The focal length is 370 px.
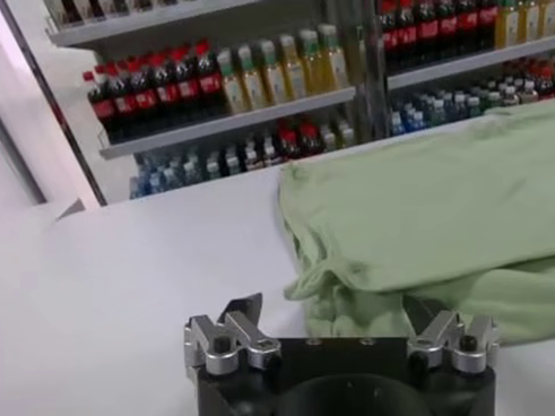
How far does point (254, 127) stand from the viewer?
1.543m

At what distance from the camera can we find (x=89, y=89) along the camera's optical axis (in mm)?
1257

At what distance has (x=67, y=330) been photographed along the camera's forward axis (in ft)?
1.039

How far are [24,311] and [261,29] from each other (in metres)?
1.365

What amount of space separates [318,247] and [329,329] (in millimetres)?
90

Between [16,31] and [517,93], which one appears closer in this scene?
[16,31]

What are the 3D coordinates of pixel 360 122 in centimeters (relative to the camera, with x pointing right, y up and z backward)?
(29.7, 30.5, -132.2)

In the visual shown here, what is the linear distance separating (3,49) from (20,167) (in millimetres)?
554

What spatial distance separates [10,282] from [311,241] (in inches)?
12.86

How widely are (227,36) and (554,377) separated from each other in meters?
1.520

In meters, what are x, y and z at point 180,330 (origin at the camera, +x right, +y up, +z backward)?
(-0.072, -0.091, -0.282)

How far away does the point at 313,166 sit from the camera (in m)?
0.487

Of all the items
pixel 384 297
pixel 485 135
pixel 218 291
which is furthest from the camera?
pixel 485 135

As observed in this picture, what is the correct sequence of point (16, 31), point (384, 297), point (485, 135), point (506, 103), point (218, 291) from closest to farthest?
point (384, 297)
point (218, 291)
point (485, 135)
point (16, 31)
point (506, 103)

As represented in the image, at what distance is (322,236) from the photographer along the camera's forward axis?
34.0cm

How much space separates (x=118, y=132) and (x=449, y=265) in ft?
4.198

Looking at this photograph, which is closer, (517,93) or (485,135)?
(485,135)

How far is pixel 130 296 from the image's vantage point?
338mm

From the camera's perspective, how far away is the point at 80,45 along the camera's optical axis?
142.0 centimetres

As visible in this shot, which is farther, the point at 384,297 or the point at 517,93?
the point at 517,93

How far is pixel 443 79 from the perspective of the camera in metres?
1.485

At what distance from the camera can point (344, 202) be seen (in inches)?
15.31

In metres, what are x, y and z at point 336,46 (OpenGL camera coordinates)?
(0.197, 0.535, -1.233)
